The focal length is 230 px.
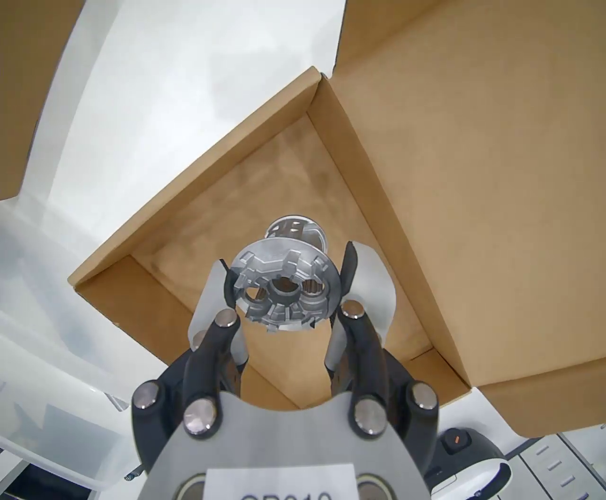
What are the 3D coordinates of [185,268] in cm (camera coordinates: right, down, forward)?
(-11.0, 2.2, 22.8)

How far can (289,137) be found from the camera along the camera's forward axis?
18.3 centimetres

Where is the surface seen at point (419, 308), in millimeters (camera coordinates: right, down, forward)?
(128, 63, 227)

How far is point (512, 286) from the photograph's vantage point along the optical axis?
0.15 metres

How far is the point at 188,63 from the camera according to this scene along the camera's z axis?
0.16m

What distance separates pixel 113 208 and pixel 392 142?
0.769ft

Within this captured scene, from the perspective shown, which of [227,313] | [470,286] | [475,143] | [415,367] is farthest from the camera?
[415,367]

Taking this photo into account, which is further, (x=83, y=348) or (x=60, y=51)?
(x=83, y=348)

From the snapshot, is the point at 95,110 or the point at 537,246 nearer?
the point at 537,246

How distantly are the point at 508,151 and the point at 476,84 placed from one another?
0.04m

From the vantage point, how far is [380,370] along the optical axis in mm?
68

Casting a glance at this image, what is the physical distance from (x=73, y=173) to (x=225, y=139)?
0.574 ft

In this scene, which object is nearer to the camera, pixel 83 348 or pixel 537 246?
pixel 537 246

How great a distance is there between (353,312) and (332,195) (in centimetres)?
13.8

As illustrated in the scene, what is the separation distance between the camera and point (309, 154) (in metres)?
0.19

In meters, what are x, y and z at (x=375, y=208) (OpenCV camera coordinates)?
(0.061, -0.029, 0.168)

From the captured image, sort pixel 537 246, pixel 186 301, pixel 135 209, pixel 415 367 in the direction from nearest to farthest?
pixel 537 246 → pixel 135 209 → pixel 186 301 → pixel 415 367

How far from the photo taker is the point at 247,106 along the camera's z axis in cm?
17.7

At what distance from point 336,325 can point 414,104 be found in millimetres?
113

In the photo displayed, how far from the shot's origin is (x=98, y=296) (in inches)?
6.74

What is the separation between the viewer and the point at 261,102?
0.18 m

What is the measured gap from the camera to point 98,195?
0.20 meters

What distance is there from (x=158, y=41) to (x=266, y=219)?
0.524ft
